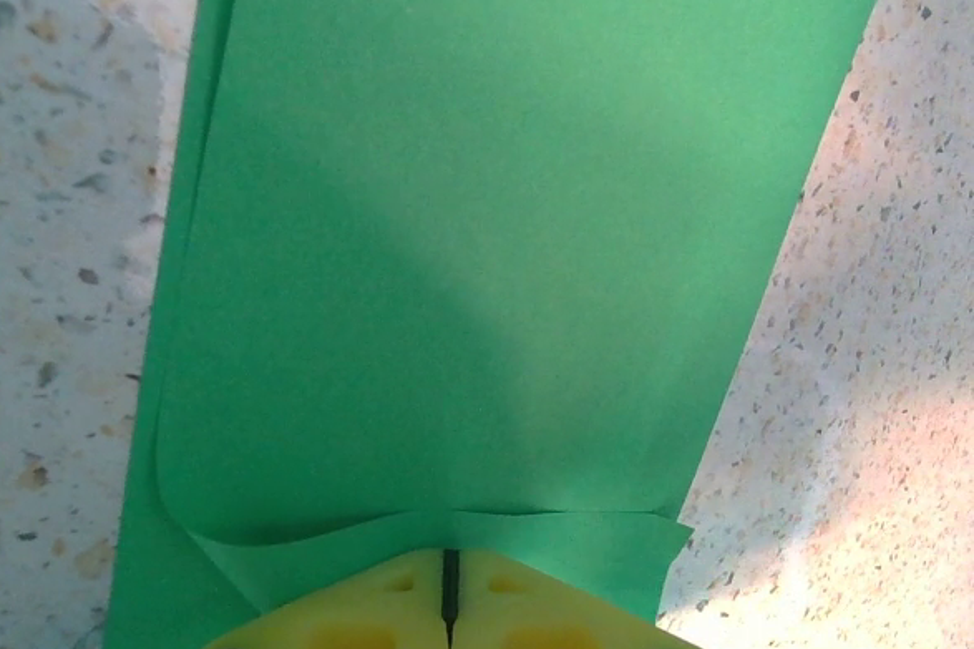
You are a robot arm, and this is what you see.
To get the tool pointing straight at the green sheet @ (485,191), which way do I go and by how much?
(A) right 0cm, down 5cm (B) right 0cm, up 5cm
B
How much distance separates the camera from the green sheet?
(A) 8cm (B) 1cm (C) 4cm (D) 2cm
A
